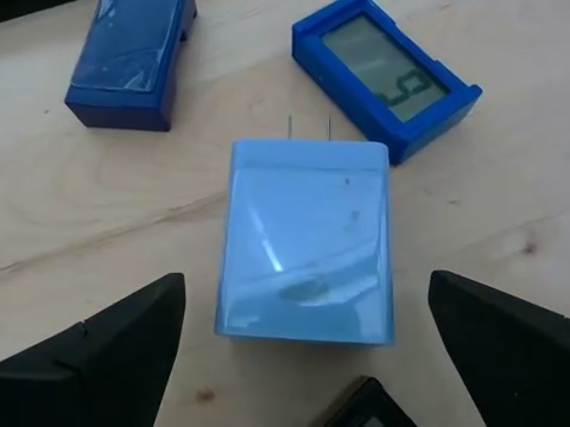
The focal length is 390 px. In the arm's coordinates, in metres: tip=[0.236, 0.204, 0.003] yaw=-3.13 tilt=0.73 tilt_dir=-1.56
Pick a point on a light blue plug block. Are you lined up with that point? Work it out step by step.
Light blue plug block: at (305, 242)
Where the gripper would land, going straight down: (305, 284)
Gap right in the image ≈ -0.001 m
Gap up in the image ≈ 0.009 m
Image right, in the arm's axes = (cos(yaw), sin(yaw)) = (cos(-3.13), sin(-3.13)) = (-1.000, -0.012)
Image up, in the arm's axes = (-sin(yaw), cos(yaw)) = (0.012, -1.000)
Move = gap right × image right + gap up × image up = -0.001 × (-1.000, -0.012) + 0.009 × (0.012, -1.000) = (0.001, -0.009) m
Goal = tip + move = (0.236, 0.204) + (0.001, -0.009) = (0.237, 0.195) m
Length of the move = √(0.001² + (-0.009)²) = 0.009 m
Lined up (within 0.02 m)? 0.009 < 0.02, so yes
